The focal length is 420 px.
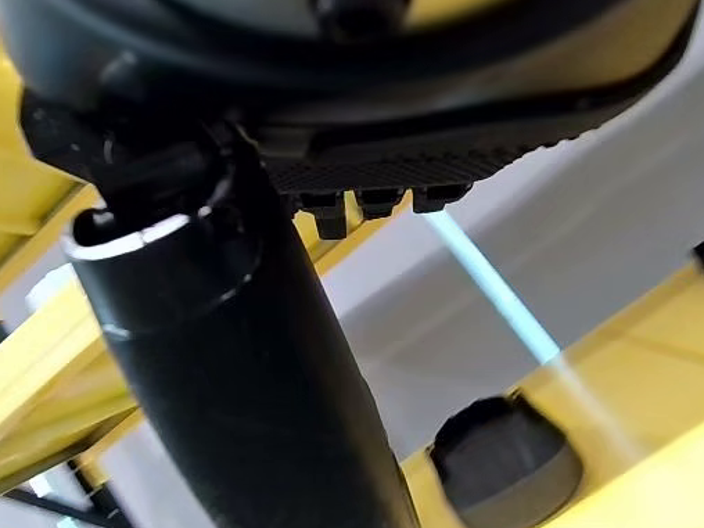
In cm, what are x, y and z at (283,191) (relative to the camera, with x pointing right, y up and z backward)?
(-1.3, 1.4, -8.0)

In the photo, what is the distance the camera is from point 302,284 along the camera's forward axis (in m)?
0.065

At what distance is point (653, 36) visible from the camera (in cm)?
5.6

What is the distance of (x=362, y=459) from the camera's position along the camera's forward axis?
0.071 meters

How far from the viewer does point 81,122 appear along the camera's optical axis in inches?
2.15

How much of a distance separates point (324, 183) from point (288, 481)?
0.050 metres

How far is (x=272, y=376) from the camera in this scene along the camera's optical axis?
0.061m

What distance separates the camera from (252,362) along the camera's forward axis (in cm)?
6.0

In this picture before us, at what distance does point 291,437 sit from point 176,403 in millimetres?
18

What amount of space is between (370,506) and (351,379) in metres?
0.024

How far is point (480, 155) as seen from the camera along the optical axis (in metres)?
0.071

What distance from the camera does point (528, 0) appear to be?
50 millimetres

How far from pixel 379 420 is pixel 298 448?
0.063ft

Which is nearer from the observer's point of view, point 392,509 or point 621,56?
point 621,56

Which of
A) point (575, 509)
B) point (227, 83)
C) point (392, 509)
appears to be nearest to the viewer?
point (227, 83)

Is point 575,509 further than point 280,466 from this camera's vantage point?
Yes

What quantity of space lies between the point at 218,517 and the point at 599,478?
0.420m

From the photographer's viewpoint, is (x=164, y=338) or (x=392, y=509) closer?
(x=164, y=338)

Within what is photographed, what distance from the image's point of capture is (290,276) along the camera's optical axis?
62 millimetres

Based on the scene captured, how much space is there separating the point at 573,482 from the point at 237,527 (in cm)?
41.5

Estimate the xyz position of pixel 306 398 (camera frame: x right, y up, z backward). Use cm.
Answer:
(-0.7, -2.1, -6.4)

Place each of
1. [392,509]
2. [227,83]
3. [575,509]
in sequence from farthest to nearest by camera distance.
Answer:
[575,509]
[392,509]
[227,83]

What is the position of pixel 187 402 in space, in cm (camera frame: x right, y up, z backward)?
(-2.4, -2.0, -6.0)
